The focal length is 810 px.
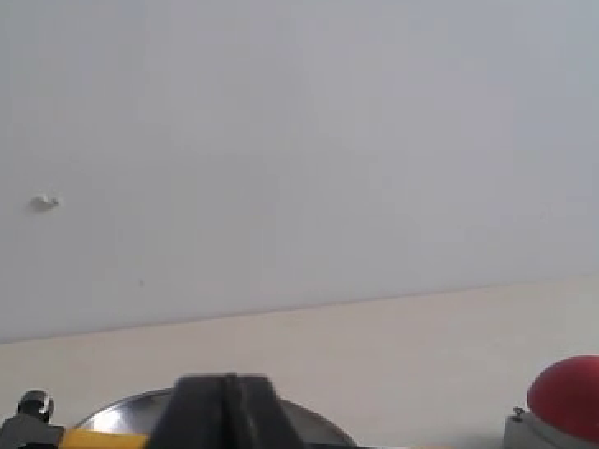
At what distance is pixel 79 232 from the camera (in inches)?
26.73

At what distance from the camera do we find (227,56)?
69.0cm

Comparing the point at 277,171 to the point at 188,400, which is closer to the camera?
the point at 188,400

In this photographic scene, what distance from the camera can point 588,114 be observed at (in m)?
0.909

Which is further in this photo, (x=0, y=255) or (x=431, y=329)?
(x=431, y=329)

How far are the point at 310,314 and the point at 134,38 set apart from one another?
1.055ft

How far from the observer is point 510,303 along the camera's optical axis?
88.5cm

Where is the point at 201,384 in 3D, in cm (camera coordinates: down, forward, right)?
(2.2, 11.1, -1.3)

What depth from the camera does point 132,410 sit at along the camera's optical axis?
1.857ft

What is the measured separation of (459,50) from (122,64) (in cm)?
33.7

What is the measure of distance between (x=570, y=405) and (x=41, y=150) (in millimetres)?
432

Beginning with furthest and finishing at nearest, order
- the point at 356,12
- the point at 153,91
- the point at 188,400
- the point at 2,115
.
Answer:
the point at 356,12 > the point at 153,91 > the point at 2,115 > the point at 188,400

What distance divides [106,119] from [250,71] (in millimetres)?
135

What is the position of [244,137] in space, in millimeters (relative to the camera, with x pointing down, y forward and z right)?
(-78, 723, -49)

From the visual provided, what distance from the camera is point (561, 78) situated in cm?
87.4

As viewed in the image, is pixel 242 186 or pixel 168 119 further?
pixel 242 186

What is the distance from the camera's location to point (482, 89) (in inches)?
32.72

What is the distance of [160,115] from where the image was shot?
2.225 feet

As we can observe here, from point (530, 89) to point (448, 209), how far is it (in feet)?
0.482

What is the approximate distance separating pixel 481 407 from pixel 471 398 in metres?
0.013

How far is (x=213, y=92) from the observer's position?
0.694 metres

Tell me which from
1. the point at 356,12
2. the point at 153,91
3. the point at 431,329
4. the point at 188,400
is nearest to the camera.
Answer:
the point at 188,400

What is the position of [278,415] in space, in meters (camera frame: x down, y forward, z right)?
(0.024, 0.103, -0.003)
